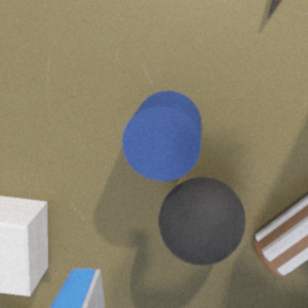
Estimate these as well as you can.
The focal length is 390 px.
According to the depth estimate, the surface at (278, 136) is 7.5 in from the camera.
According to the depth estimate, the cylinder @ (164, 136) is 6.4 in from the camera.
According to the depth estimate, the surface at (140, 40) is 7.2 in from the camera.
